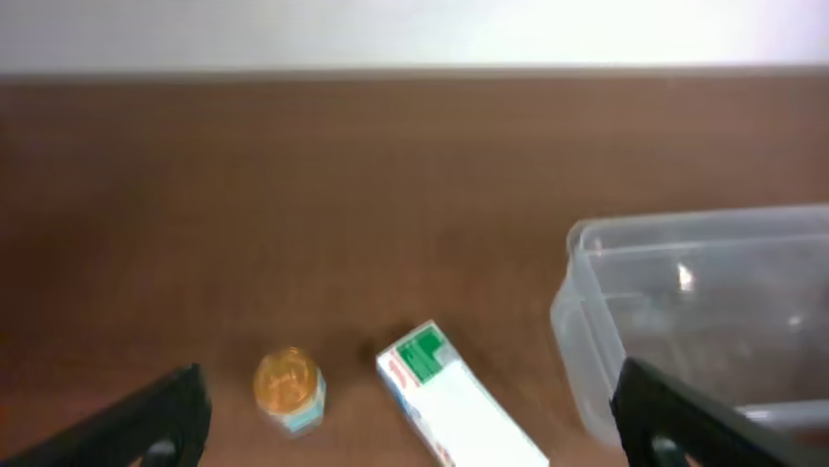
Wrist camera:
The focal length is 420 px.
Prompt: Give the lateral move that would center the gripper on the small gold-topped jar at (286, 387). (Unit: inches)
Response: Left: 3.2 in

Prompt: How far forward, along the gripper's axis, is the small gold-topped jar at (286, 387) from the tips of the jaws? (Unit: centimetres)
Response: 12.4 cm

